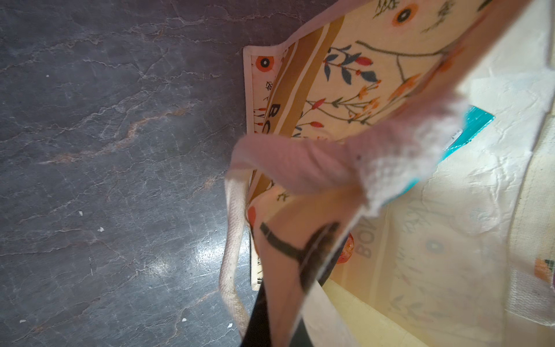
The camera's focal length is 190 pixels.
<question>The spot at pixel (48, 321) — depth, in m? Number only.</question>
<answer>0.252</answer>
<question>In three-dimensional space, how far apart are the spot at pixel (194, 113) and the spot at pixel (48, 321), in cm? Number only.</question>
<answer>31.5</answer>
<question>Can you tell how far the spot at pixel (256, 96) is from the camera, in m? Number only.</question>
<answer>0.292</answer>
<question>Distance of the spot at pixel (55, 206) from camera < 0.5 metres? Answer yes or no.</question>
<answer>yes</answer>
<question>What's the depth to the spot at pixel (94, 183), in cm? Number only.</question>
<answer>24.5</answer>
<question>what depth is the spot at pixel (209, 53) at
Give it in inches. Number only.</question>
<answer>10.4</answer>
